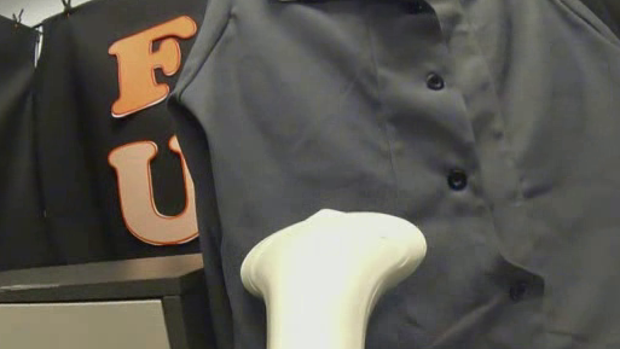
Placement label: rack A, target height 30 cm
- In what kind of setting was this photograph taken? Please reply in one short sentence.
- It is an indoor space with dark fabric hung in the background.
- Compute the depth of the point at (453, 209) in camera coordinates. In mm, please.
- It's roughly 300 millimeters from the lens.
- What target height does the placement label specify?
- 30 cm
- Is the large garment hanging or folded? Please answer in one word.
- Hanging
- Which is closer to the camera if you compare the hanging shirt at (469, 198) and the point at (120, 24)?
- That's the hanging shirt at (469, 198).
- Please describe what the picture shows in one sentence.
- A grey button-front shirt hangs behind a smooth off-white object with a flared top, while orange letters on black fabric appear above a dark-topped piece of furniture at the left.
